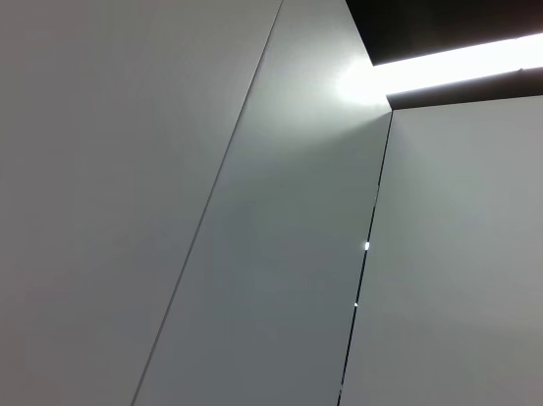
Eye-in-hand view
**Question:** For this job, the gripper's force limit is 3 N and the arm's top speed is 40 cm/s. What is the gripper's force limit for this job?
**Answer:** 3 N

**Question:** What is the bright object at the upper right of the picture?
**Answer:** It is a long, glowing white light.

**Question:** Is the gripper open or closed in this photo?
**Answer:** Can't tell; no gripper is visible

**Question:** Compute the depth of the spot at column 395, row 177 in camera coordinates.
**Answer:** 107.6cm

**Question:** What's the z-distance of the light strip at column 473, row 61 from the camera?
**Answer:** 207.1cm

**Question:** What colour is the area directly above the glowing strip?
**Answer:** Black

